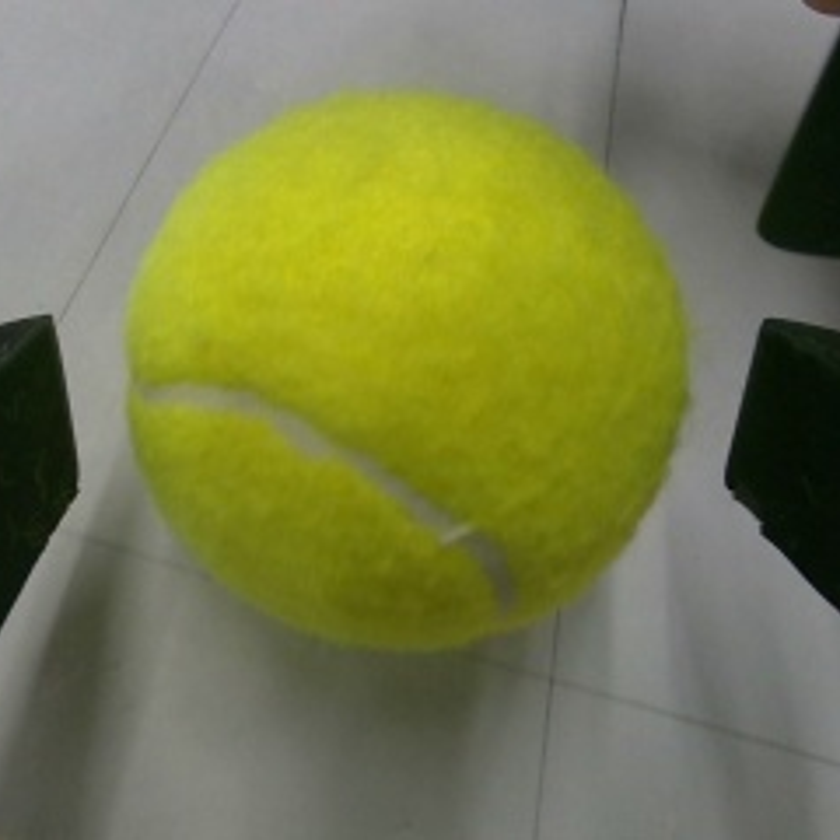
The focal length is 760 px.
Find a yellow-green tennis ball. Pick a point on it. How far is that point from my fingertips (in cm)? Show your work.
Where the fingertips would meet: pixel (386, 387), depth ≈ 10.8 cm
Yellow-green tennis ball: pixel (407, 355), depth ≈ 6.6 cm
Forward = object depth - fingertip depth = 6.6 - 10.8 = -4.2 cm
Right of the fingertips ≈ 0.0 cm
Down from the fingertips ≈ -0.1 cm
Straight-line distance = √(forward² + right² + down²) = √((-4.2)² + 0.0² + (-0.1)²) = 4.2 cm
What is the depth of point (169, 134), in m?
0.156
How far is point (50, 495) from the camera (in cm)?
8.4
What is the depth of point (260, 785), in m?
0.101
